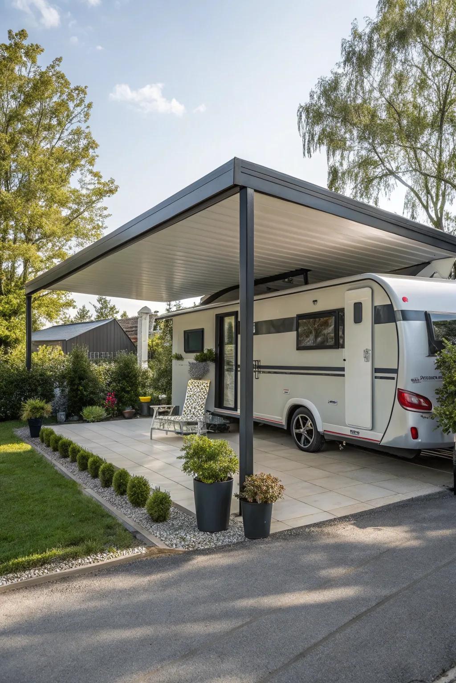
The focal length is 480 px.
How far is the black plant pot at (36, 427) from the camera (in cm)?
827.3
